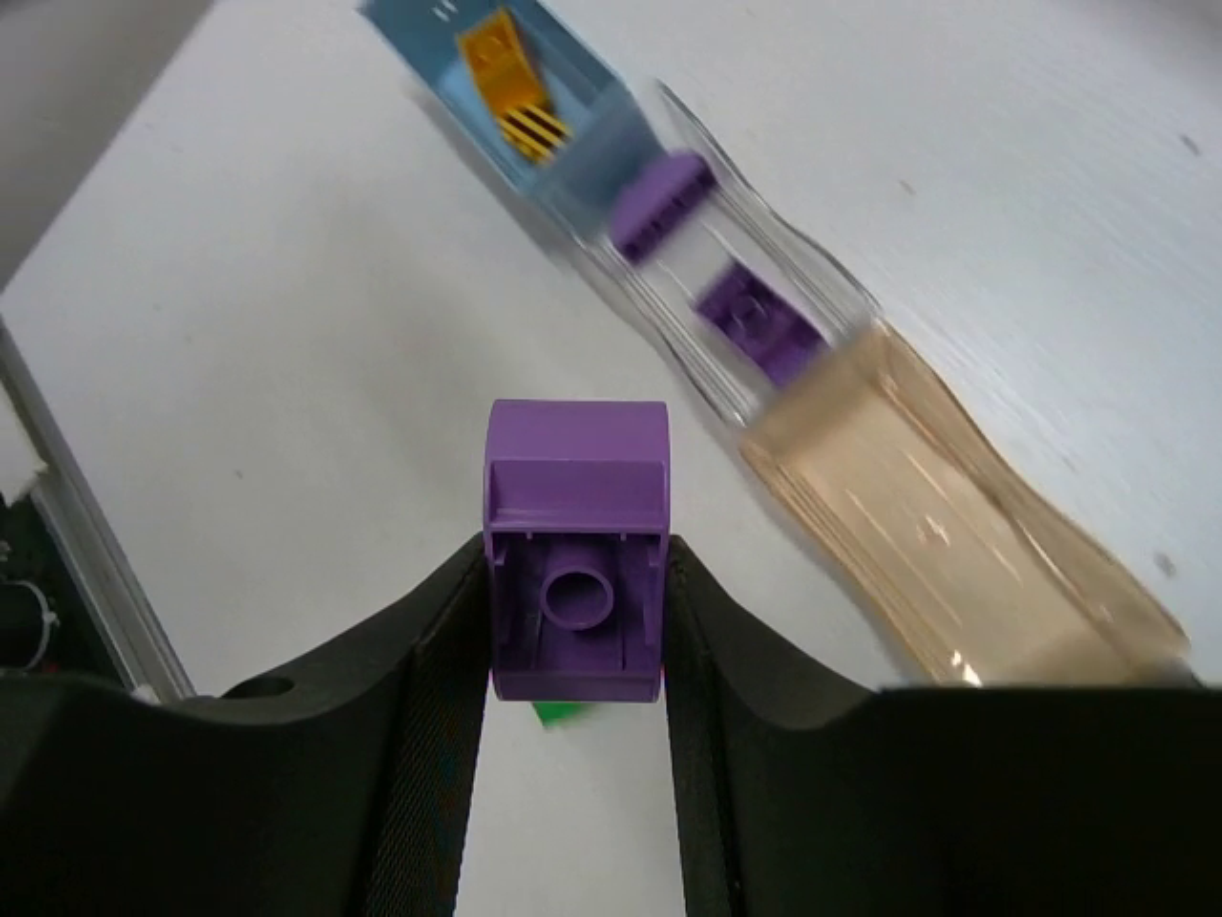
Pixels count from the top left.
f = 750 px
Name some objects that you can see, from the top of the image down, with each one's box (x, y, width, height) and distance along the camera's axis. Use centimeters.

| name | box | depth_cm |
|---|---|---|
| blue plastic bin | [365, 0, 298, 237] | 37.4 |
| orange plastic block | [456, 8, 94, 110] | 41.9 |
| green plastic block | [533, 701, 57, 27] | 38.0 |

